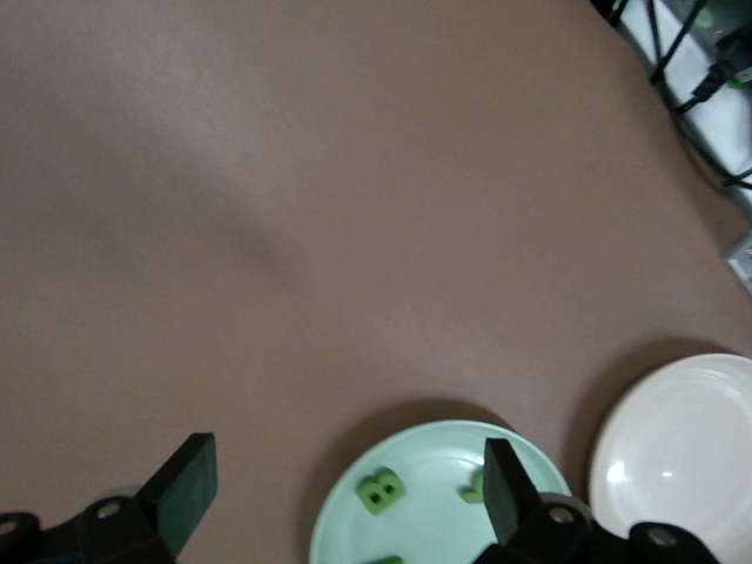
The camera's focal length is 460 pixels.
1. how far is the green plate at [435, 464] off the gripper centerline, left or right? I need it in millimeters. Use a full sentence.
To be in line with the green plate at [435, 464], the fingertips should slide 52 millimeters to the right.
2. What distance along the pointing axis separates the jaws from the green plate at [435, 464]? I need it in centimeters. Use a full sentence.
Along the gripper's pointing direction, the green plate at [435, 464] lies ahead of the fingertips by 16.9 centimeters.
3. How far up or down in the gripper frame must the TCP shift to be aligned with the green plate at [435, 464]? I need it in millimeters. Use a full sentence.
The up/down offset of the green plate at [435, 464] from the tool axis, in the gripper frame, is 86 millimeters down.
